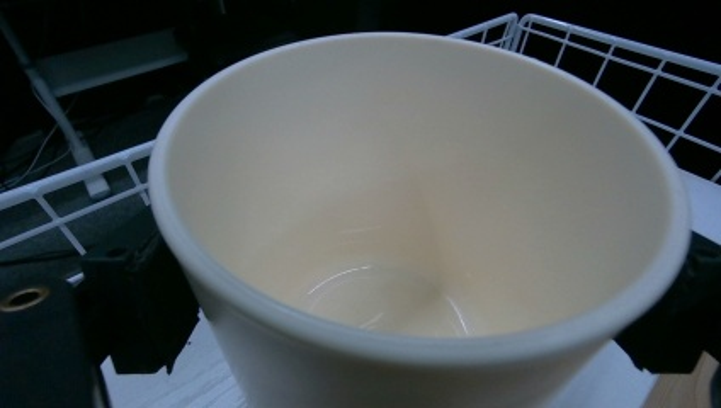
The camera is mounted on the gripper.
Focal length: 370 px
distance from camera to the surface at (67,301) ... 0.06 meters
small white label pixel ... No small white label in this image
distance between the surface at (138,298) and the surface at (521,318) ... 0.11 meters
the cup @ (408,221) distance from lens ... 0.16 meters
